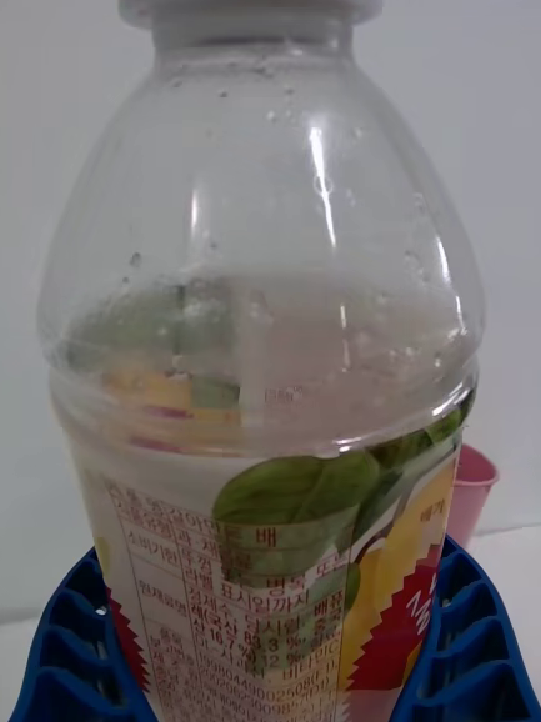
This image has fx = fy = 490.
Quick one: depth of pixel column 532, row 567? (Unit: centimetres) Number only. 78.5
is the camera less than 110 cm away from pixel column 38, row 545 yes
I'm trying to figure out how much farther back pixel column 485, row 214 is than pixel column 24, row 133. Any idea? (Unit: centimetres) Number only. 24.2
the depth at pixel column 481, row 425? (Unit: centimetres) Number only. 72.8
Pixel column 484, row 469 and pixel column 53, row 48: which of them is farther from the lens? pixel column 484, row 469
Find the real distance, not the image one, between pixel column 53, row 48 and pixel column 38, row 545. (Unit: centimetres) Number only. 40.5
